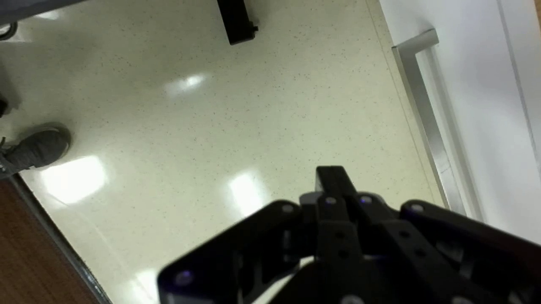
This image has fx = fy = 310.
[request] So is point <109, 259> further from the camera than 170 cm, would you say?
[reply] No.
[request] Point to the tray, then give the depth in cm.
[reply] I can't tell, because I don't see any tray.
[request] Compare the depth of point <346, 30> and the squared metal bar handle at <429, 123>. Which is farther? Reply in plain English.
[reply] Of point <346, 30> and the squared metal bar handle at <429, 123>, the one sitting further away is point <346, 30>.
